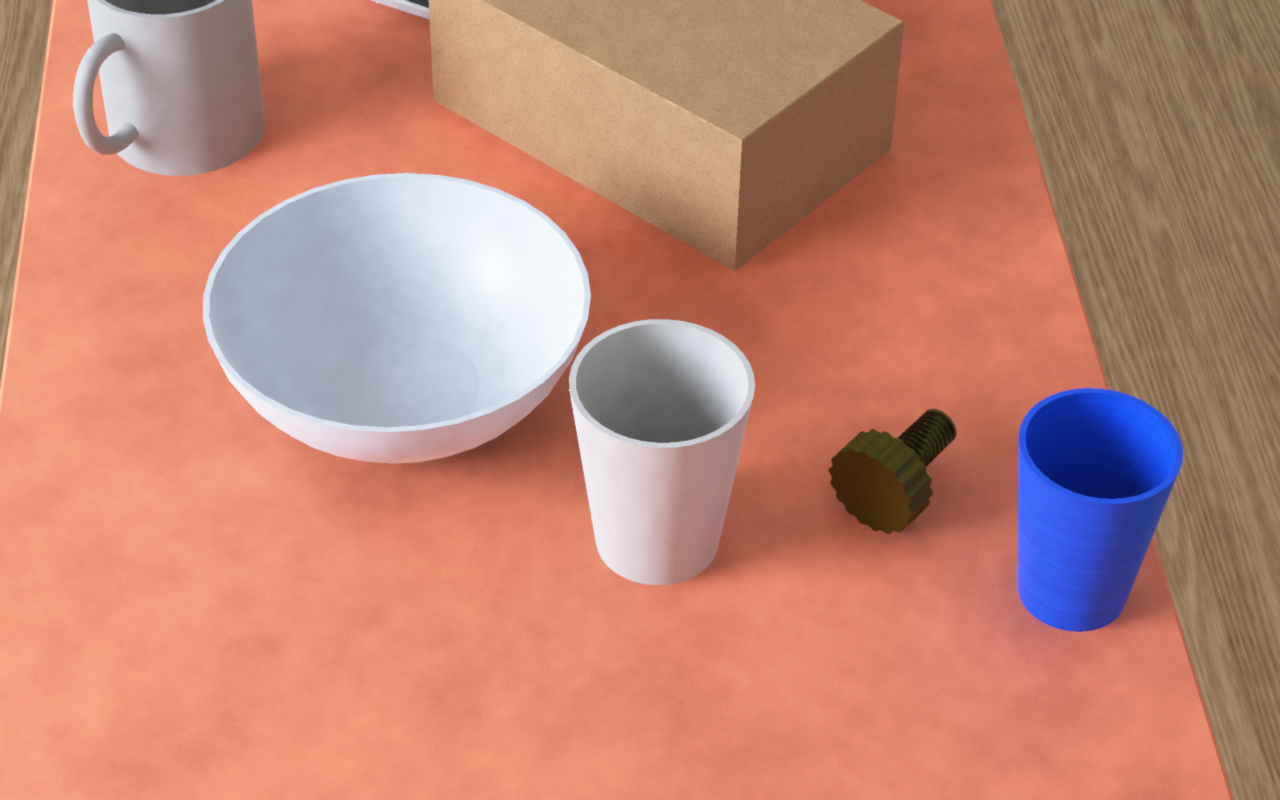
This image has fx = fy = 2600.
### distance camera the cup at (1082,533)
3.8 ft.

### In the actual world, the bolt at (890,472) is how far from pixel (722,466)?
0.3 ft.

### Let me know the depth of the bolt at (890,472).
4.0 ft.

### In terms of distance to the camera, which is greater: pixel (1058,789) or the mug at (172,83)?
The mug at (172,83).

